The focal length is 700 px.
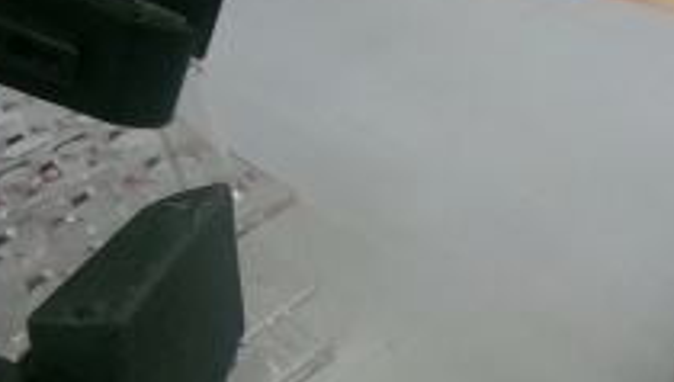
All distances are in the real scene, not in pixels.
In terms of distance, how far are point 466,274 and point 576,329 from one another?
46 millimetres

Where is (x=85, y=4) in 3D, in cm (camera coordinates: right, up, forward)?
(-4.5, 3.4, 13.7)

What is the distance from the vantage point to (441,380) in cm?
22.2

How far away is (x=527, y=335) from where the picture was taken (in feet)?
0.757

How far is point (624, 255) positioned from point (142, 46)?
0.627ft

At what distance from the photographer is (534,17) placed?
1.360ft

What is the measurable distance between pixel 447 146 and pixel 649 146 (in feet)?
0.301

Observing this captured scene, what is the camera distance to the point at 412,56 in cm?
39.5

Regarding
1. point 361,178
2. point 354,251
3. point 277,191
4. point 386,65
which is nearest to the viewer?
point 277,191

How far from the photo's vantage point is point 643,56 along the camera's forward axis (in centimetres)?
36.4

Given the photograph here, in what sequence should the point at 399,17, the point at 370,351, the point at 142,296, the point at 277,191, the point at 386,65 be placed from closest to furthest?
the point at 142,296, the point at 277,191, the point at 370,351, the point at 386,65, the point at 399,17

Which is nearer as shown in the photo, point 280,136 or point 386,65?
point 280,136

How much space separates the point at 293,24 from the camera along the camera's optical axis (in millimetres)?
444

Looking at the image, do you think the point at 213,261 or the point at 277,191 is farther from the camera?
the point at 277,191

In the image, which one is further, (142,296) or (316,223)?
(316,223)

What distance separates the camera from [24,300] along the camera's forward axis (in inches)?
7.11

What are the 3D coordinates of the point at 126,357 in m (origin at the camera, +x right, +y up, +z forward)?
(-0.020, -0.016, 0.069)

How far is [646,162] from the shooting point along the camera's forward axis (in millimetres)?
294

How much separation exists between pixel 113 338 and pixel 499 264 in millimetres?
209

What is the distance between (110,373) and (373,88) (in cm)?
31.5

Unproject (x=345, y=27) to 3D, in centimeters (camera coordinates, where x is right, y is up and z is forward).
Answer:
(0.6, 9.9, 43.3)

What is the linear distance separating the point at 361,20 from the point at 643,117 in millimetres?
189

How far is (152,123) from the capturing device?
0.150 meters
